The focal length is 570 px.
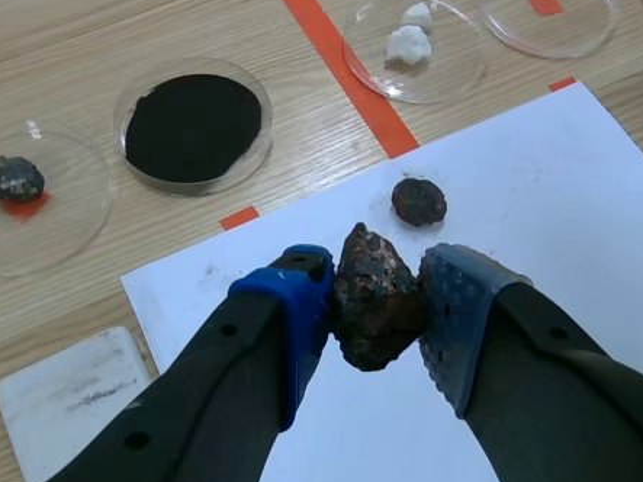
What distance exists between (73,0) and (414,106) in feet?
0.751

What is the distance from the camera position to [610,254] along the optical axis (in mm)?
298

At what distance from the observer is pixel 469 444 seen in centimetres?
24.8

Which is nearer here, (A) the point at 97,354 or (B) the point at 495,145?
(A) the point at 97,354

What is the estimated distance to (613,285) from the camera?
0.949 feet

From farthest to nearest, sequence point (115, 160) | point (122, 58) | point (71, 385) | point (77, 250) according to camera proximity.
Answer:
point (122, 58)
point (115, 160)
point (77, 250)
point (71, 385)

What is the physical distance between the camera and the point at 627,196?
0.316 m

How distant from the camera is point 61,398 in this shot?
9.56 inches

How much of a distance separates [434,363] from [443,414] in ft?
0.437

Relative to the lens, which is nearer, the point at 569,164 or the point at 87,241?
the point at 87,241

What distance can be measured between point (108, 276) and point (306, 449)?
0.130 m

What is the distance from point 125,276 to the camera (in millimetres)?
284

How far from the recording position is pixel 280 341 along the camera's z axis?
0.367 ft

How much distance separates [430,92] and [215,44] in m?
0.135

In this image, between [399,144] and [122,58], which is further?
[122,58]

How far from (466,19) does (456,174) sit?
123mm

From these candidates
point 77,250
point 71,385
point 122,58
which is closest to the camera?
point 71,385

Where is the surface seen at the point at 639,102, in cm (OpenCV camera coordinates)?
(19.4, -8.4, 34.9)

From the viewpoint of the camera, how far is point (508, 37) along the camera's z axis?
0.371 meters

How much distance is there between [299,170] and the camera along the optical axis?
0.318m

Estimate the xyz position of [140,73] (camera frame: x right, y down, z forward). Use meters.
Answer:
(-0.108, -0.100, 0.348)

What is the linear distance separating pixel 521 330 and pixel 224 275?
0.669 ft

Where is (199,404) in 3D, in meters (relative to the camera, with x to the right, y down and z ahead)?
(-0.018, 0.024, 0.081)
